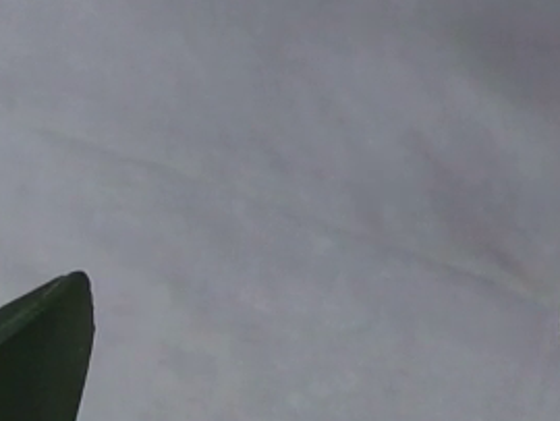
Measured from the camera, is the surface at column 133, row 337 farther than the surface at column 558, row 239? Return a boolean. True
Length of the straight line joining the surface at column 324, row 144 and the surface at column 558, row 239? 0.073 m.
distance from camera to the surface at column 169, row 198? 0.259 m.
